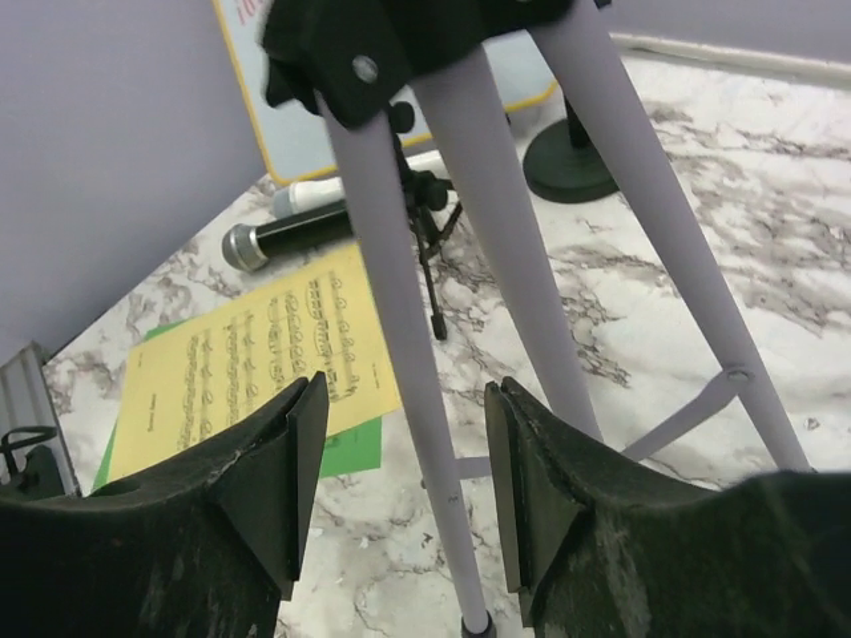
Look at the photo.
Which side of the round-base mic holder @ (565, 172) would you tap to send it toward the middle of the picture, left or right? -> right
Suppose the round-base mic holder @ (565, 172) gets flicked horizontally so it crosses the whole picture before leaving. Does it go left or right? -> left
